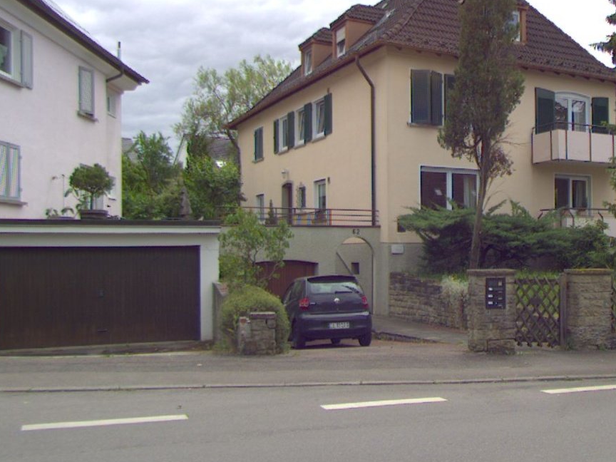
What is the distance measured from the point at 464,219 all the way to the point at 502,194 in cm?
367

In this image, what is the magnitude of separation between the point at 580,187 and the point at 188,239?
1460 cm

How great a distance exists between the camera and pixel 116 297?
16.3 meters

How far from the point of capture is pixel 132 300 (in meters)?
16.4

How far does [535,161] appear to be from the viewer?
75.2ft

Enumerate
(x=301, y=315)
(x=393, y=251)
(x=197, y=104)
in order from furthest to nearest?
(x=197, y=104), (x=393, y=251), (x=301, y=315)

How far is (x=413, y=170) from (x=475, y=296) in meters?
10.00

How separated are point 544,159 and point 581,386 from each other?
1593 centimetres

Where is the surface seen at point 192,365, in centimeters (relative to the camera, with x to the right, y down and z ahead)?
(-155, 178, 993)

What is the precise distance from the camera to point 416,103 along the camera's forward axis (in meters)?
21.0

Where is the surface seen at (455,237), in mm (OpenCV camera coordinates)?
(4361, 184, 20259)

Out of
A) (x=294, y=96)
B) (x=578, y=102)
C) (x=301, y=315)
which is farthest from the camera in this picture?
(x=294, y=96)

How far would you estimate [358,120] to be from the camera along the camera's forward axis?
22.3m

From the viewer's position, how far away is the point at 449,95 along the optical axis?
58.4 feet

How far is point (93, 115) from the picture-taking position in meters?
23.5

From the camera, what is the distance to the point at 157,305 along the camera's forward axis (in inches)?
651

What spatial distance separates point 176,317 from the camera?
54.3 feet

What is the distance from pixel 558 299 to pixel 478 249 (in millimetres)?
8503

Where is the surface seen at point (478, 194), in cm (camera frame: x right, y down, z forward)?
(452, -94, 1812)

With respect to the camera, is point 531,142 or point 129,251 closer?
point 129,251

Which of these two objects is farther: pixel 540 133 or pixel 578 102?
pixel 578 102

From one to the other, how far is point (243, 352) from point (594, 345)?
5.92 meters

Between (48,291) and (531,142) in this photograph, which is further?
(531,142)
